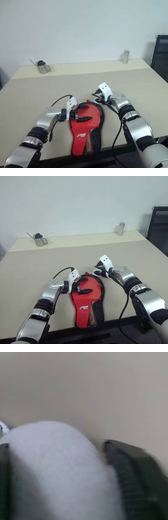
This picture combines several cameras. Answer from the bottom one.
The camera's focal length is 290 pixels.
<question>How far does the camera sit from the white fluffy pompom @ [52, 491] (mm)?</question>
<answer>Close to 80 millimetres.</answer>
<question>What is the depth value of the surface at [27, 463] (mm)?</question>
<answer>The camera is 86 millimetres from the surface at [27, 463].</answer>
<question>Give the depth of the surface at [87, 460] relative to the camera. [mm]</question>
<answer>Close to 88 millimetres.</answer>
